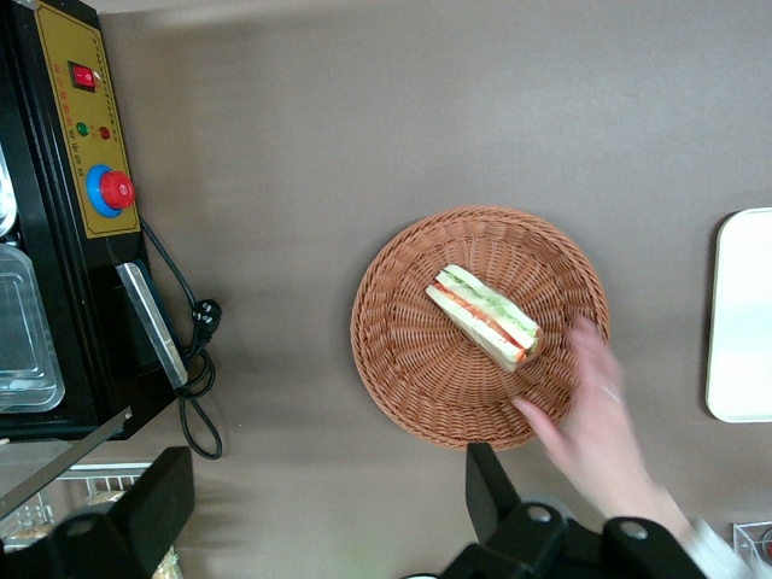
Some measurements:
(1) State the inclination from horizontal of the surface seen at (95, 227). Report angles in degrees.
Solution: Roughly 86 degrees.
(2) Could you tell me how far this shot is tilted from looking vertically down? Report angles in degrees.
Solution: Roughly 13 degrees.
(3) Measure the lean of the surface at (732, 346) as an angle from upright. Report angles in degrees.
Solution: Roughly 89 degrees.
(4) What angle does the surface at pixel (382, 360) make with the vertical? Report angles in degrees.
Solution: Roughly 33 degrees.
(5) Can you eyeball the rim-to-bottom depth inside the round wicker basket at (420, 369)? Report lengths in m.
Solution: Roughly 0.043 metres.
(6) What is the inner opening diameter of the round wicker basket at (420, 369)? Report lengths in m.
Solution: Roughly 0.271 metres.
